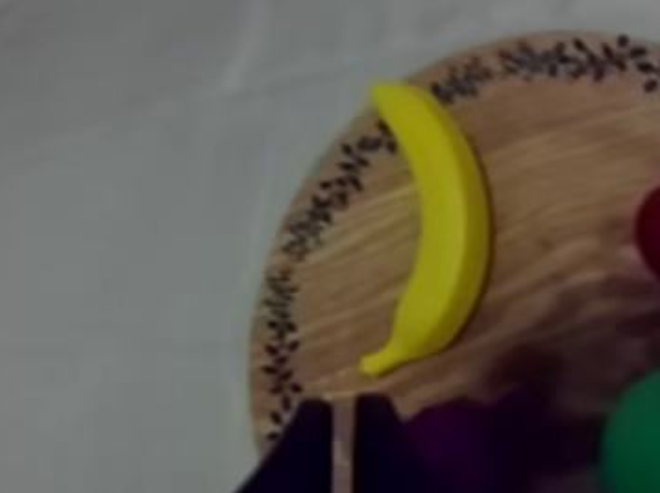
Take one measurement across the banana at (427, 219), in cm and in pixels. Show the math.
Physical size ≈ 12.7 cm
Endpoints: (423, 355), (432, 95)
Apparent size = √((432 - 423)² + (355 - 95)²) = 260 px
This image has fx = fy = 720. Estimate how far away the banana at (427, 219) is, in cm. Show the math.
Depth = focal length · physical size / apparent size = 720 · 12.7 / 260 = 35.2 cm
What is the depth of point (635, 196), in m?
0.314
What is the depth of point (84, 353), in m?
0.487
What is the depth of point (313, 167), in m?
0.396
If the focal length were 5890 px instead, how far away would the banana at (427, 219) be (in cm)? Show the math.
Depth = focal length · physical size / apparent size = 5890 · 12.7 / 260 = 287.7 cm
